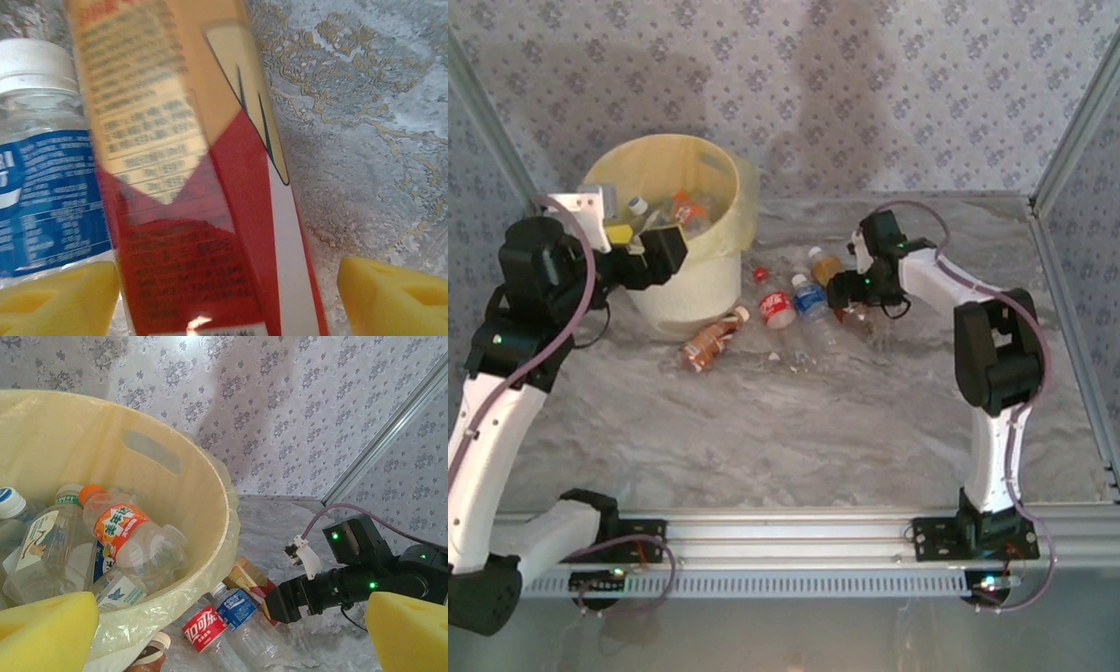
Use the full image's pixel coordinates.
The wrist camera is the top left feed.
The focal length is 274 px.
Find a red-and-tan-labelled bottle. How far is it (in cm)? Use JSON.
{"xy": [189, 161], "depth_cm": 7.2}
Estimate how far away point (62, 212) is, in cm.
9.3
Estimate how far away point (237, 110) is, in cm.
7.5
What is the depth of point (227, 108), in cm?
7.4
